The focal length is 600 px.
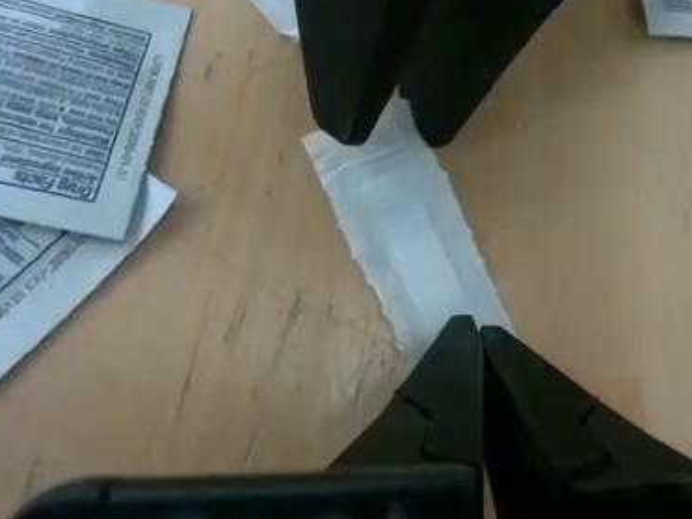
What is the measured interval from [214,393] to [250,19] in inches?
2.81

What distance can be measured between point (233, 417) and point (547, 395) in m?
0.050

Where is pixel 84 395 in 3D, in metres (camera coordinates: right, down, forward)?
(-0.039, 0.020, 0.097)

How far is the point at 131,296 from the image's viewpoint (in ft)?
0.334

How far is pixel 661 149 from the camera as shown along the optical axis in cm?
13.1

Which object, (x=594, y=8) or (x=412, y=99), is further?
(x=594, y=8)

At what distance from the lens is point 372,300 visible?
109mm

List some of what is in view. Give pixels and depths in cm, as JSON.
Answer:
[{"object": "narrow white packet", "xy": [395, 240], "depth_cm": 11.3}]

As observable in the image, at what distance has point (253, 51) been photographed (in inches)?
4.67

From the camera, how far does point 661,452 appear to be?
5.9cm

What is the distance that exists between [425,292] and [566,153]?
47 mm

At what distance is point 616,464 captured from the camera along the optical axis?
0.188 ft

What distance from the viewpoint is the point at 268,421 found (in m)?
0.100

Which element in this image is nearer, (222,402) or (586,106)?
(222,402)

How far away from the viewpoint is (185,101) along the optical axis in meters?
0.113

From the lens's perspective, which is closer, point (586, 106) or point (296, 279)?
point (296, 279)

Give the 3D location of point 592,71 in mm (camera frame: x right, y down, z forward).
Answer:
(58, -44, 134)

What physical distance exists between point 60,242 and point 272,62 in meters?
0.050
